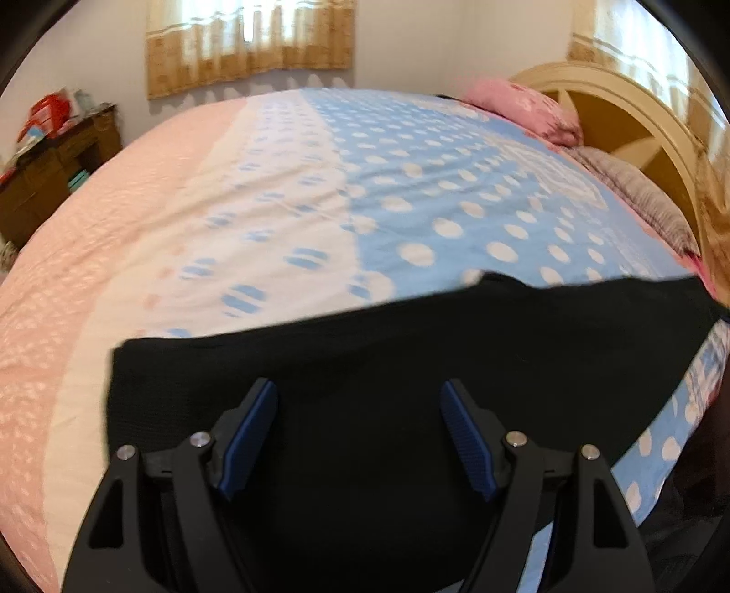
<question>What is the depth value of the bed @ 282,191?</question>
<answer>That's 10.9 inches.</answer>
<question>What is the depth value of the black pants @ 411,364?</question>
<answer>That's 5.5 inches.</answer>
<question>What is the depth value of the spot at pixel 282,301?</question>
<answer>That's 7.1 inches.</answer>
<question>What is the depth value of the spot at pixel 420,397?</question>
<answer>That's 5.0 inches.</answer>
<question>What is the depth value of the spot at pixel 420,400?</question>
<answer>That's 5.0 inches.</answer>
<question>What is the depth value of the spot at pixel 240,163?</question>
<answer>That's 13.1 inches.</answer>
